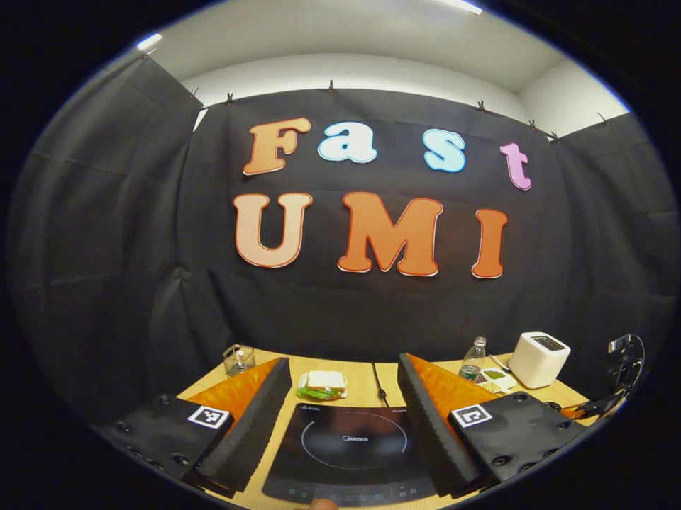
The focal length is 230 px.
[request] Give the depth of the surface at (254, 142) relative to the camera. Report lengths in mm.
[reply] 760 mm.
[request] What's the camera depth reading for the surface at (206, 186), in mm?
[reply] 786 mm.
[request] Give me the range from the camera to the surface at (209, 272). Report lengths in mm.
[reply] 813 mm.
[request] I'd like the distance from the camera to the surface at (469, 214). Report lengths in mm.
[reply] 690 mm.
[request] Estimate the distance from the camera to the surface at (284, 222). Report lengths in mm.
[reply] 766 mm.
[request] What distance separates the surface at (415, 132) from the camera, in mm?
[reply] 698 mm.
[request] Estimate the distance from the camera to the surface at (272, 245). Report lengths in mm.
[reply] 781 mm.
